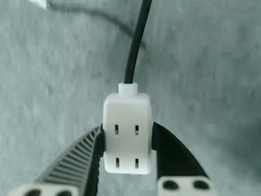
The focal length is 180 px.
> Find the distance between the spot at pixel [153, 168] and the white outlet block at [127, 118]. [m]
about 0.12 metres
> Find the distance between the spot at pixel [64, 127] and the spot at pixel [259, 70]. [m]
about 0.22 metres
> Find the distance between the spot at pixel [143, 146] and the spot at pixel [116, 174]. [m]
about 0.14 metres
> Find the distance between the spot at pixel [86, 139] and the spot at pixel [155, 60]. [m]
about 0.11 metres
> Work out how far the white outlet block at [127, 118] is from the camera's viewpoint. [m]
about 0.11 metres
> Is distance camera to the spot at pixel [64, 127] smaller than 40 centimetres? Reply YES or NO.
YES
